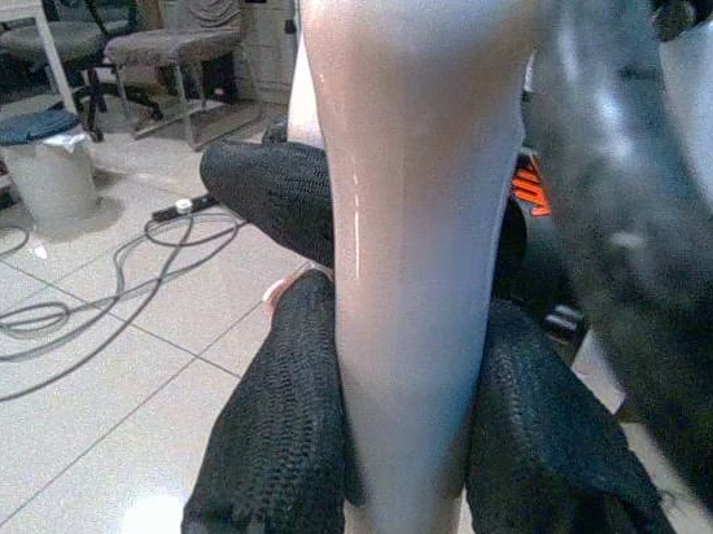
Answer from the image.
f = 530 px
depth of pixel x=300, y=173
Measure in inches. About 4.3 inches.
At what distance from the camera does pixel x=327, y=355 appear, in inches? About 2.8 inches.
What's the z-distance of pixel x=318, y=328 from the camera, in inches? About 2.9 inches.
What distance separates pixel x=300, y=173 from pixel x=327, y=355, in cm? About 5.0 centimeters.
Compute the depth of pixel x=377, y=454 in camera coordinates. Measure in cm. About 7.3 centimeters.
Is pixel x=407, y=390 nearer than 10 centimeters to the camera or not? Yes.
